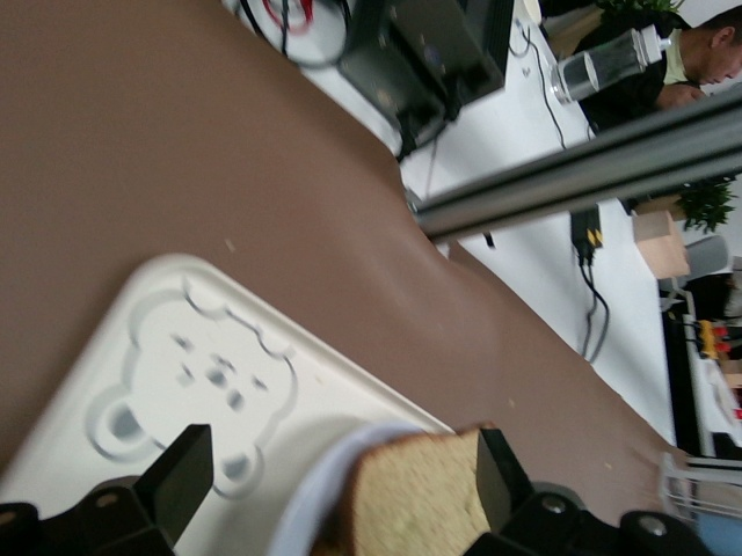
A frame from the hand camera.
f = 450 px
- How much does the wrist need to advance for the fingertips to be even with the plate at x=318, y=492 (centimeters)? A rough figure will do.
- 11 centimeters.
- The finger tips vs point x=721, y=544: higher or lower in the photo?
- Higher.
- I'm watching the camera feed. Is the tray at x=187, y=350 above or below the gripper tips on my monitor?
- Above.
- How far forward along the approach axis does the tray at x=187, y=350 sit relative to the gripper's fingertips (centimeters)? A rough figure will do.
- 10 centimeters.
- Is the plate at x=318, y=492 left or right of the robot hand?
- Left.
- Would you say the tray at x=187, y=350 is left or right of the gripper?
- Left.
